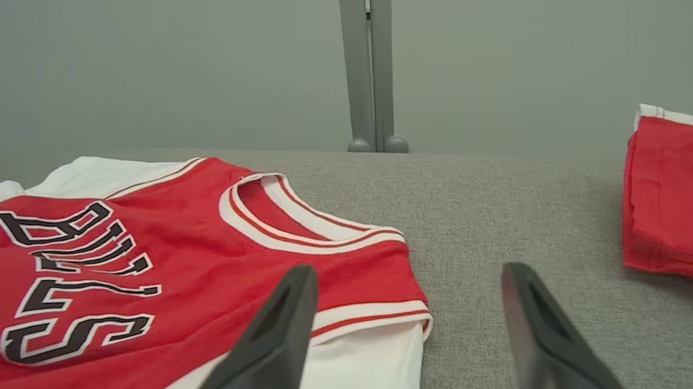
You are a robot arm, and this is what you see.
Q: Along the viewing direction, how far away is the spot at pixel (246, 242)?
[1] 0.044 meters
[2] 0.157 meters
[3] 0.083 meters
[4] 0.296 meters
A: [4] 0.296 meters
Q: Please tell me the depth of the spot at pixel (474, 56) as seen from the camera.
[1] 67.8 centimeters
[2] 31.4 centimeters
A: [1] 67.8 centimeters
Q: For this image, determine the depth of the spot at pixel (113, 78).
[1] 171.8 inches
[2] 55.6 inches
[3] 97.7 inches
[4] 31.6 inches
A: [4] 31.6 inches
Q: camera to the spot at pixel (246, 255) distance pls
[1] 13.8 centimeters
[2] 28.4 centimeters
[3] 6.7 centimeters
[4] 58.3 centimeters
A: [2] 28.4 centimeters
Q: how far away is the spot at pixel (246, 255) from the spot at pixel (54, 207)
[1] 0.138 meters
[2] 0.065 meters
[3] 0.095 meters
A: [1] 0.138 meters
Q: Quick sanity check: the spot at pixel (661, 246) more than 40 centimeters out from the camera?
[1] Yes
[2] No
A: [2] No
